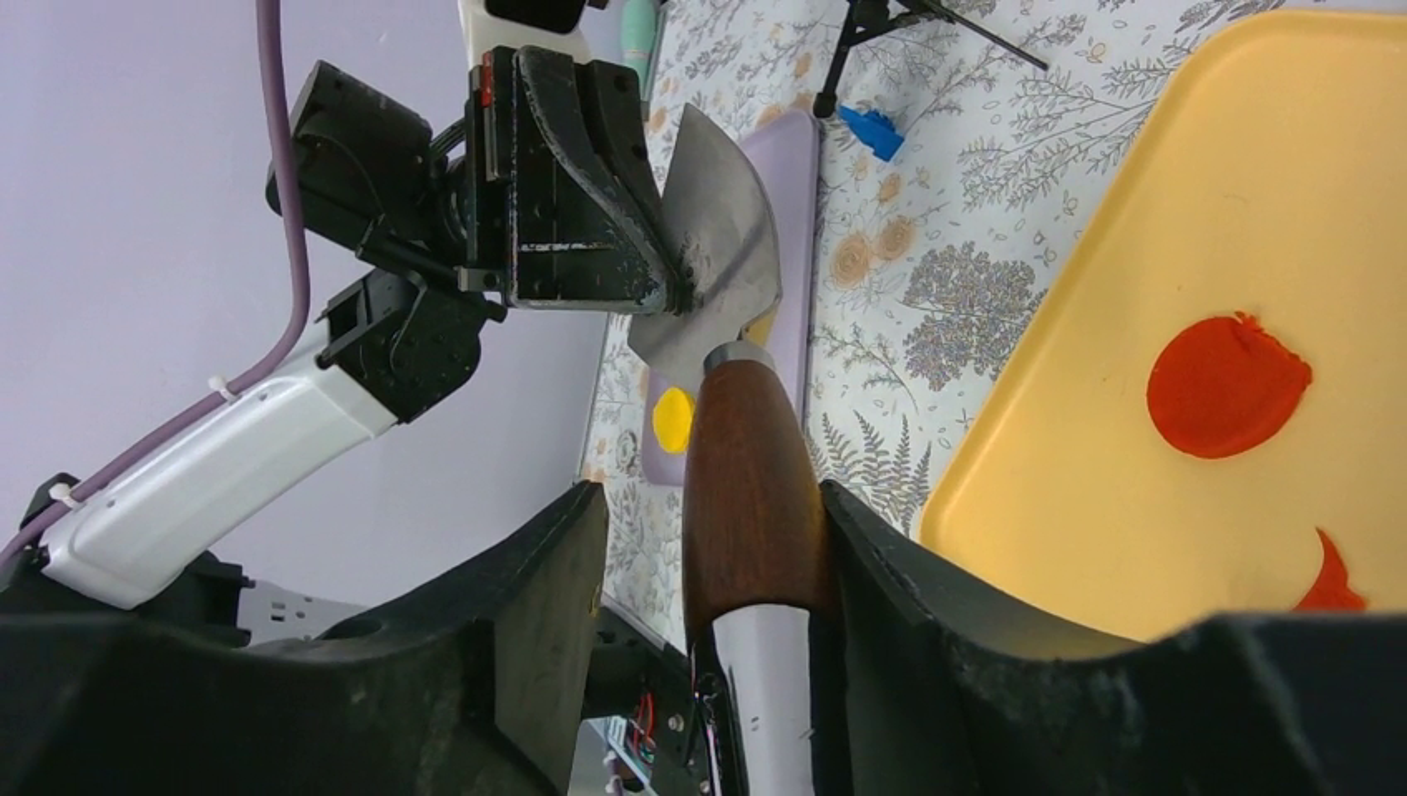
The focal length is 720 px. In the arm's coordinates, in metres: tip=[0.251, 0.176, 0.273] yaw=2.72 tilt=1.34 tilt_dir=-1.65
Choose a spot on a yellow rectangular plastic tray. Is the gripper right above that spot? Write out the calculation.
Yellow rectangular plastic tray: pixel (1140, 538)
Spot straight below the gripper: (1246, 550)
Gap right in the image ≈ -0.040 m
Gap up in the image ≈ 0.008 m
Image right, in the arm's axes = (cos(yaw), sin(yaw)) = (cos(2.72), sin(2.72)) = (-0.912, 0.409)
Image up, in the arm's axes = (-sin(yaw), cos(yaw)) = (-0.409, -0.912)
Move = gap right * image right + gap up * image up = -0.040 * (-0.912, 0.409) + 0.008 * (-0.409, -0.912) = (0.033, -0.024) m
Target = tip + move = (0.251, 0.176) + (0.033, -0.024) = (0.284, 0.152) m
Distance to move = sqrt(0.033^2 + (-0.024)^2) = 0.041 m
Lined up (within 0.02 m)? 0.041 >= 0.02, so no
